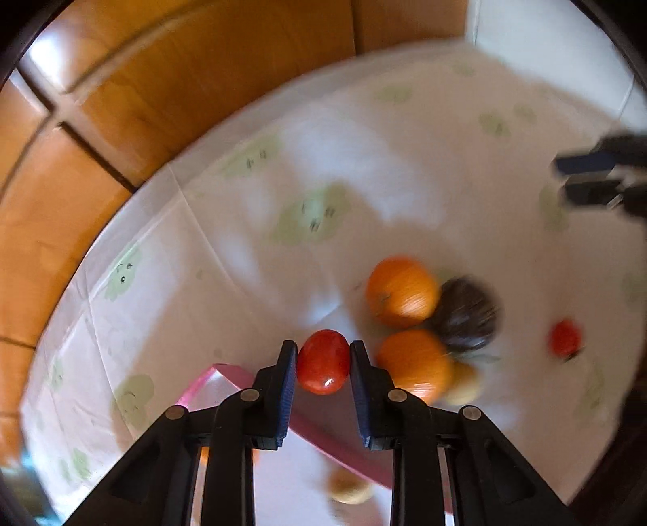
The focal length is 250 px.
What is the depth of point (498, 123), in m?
0.19
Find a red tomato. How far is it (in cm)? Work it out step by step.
Location: (324, 355)
Opposite edges: (323, 329), (323, 394)
Apparent span = 394 − 329 = 65 px
Actual span ≈ 3.1 cm
Distance from the camera = focal length × actual span / apparent span = 250 × 3.1 / 65 = 11.9 cm
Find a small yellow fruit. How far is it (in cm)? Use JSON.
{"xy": [464, 389], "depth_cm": 11.8}
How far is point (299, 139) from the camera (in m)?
0.20
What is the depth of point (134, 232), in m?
0.20
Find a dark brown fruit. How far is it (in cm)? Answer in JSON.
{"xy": [464, 322], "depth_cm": 11.9}
